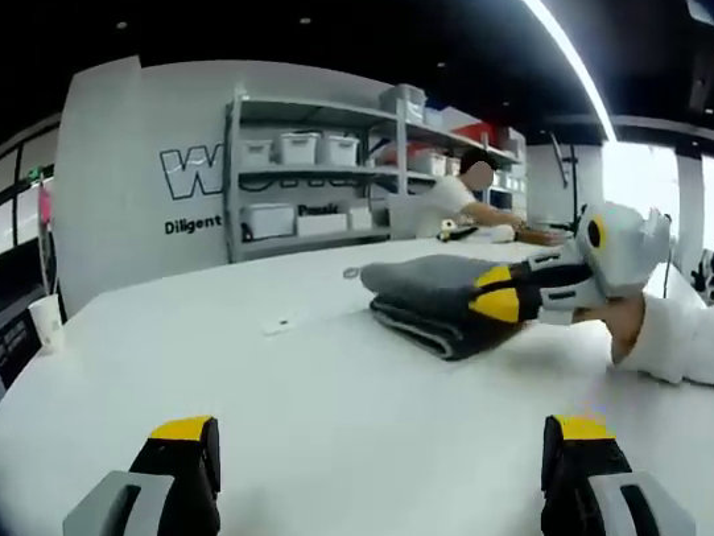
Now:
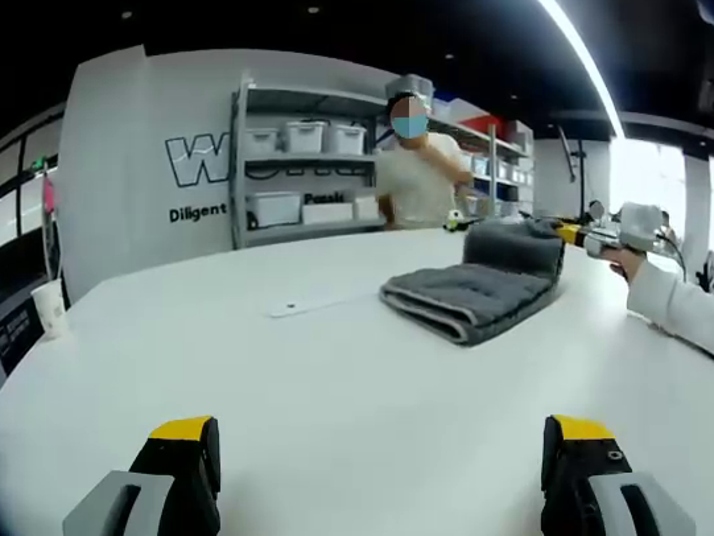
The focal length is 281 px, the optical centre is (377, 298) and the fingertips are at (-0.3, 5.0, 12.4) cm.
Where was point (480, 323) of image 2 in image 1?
[466, 339]
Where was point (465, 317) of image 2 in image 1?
[451, 332]
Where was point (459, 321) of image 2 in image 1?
[447, 336]
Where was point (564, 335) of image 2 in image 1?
[552, 351]
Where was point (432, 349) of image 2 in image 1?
[421, 365]
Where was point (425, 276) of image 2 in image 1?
[415, 290]
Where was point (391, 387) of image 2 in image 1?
[379, 404]
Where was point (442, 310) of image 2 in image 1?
[430, 326]
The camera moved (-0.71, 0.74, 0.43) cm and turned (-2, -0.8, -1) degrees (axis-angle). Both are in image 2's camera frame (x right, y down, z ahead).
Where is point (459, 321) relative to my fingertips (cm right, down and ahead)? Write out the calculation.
In image 1: (447, 336)
Lens distortion: small
Corrected for the turn = (447, 336) rotated by (2, 0.8, 1) degrees = (450, 327)
Shift in x = 450 − 459 = -9 px, too small to triangulate
Depth by eye ≈ 26.2 cm
Right of the camera ≈ 7.9 cm
Down from the camera ≈ 2.2 cm
Offset = (right, down, depth) − fingertips = (7.9, 2.2, 26.2) − (-0.3, 5.0, 12.4) = (8.2, -2.8, 13.8) cm
Between the fingers? no
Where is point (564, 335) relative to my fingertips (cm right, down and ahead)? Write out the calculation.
In image 1: (552, 351)
Lens distortion: too large to triangulate
Depth by eye ≈ 25.7 cm
Right of the camera ≈ 20.5 cm
Down from the camera ≈ 4.2 cm
Offset = (right, down, depth) − fingertips = (20.5, 4.2, 25.7) − (-0.3, 5.0, 12.4) = (20.8, -0.8, 13.3) cm
Between the fingers? no
